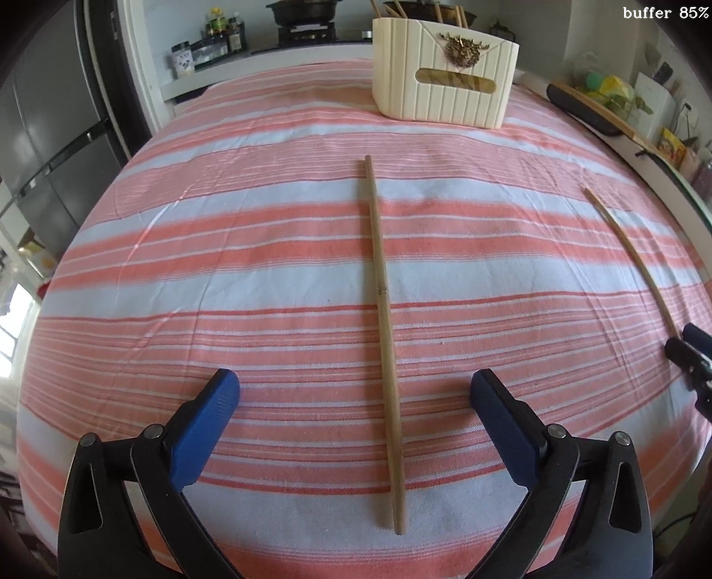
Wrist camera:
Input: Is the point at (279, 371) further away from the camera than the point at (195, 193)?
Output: No.
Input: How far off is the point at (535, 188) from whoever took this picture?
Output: It's roughly 193 mm from the lens.
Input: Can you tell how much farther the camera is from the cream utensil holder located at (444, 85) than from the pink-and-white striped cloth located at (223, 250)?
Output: 71 mm, approximately.
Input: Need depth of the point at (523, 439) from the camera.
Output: I'd estimate 60 mm.
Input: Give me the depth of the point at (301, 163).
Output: The point at (301, 163) sits about 204 mm away.
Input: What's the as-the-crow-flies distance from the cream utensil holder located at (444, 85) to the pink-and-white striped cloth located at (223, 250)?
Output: They're about 277 mm apart.
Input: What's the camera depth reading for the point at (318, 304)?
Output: Roughly 130 mm.
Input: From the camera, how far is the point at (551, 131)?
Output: Around 293 mm.
